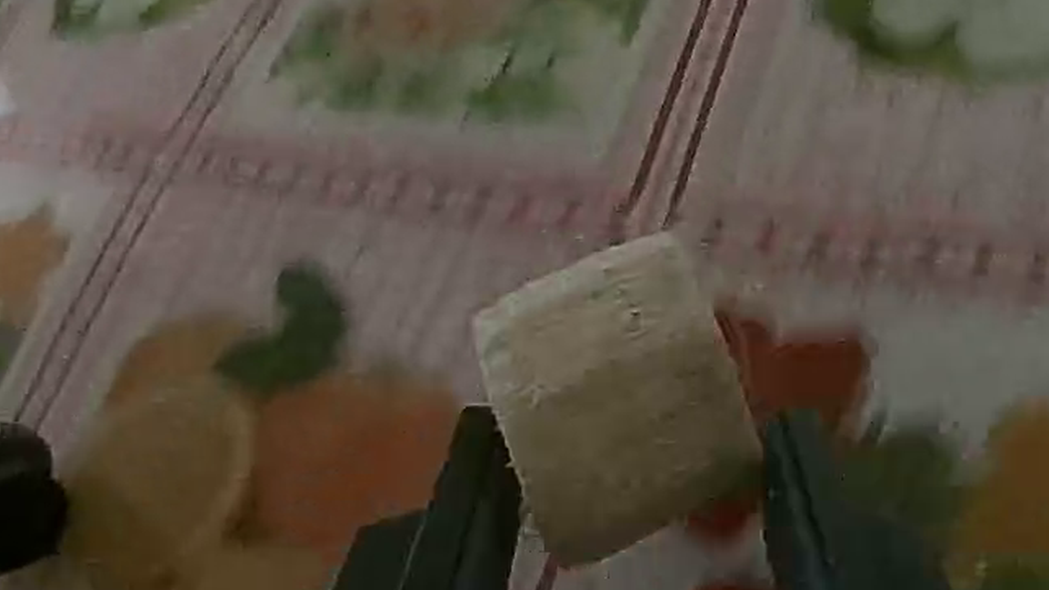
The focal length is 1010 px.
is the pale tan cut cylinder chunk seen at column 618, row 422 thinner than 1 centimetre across no
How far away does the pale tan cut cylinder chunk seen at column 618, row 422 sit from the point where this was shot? Its depth is about 11.4 centimetres.
